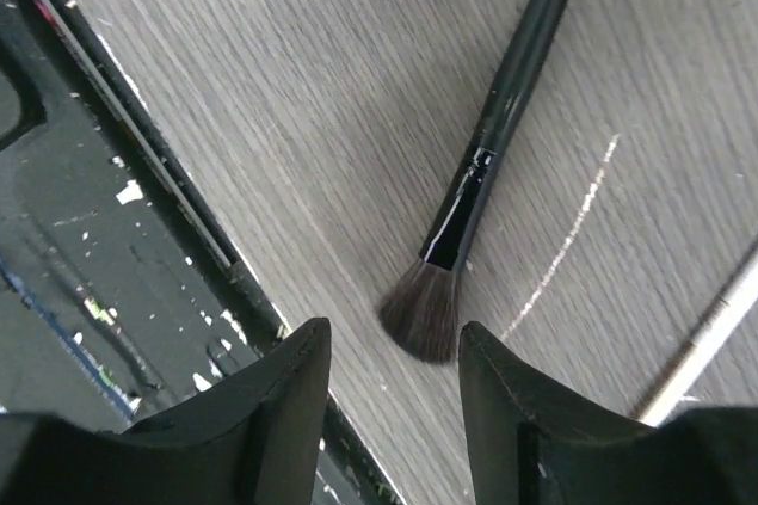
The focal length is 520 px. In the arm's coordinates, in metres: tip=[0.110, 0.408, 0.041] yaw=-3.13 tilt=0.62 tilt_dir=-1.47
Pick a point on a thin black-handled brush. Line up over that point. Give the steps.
Thin black-handled brush: pixel (420, 301)
Going straight down, the gripper lands at: (398, 301)
Error right in the image ≈ 0.007 m
Error up in the image ≈ 0.001 m
Image right, in the arm's axes = (cos(yaw), sin(yaw)) = (cos(-3.13), sin(-3.13)) = (-1.000, -0.012)
Image up, in the arm's axes = (-sin(yaw), cos(yaw)) = (0.012, -1.000)
Move = error right · image right + error up · image up = 0.007 · (-1.000, -0.012) + 0.001 · (0.012, -1.000) = (-0.007, -0.001) m
Goal = tip + move = (0.110, 0.408) + (-0.007, -0.001) = (0.103, 0.407) m
Length of the move = √((-0.007)² + (-0.001)²) = 0.007 m
Lined up before the move (within 0.02 m)? 0.007 < 0.02, so yes
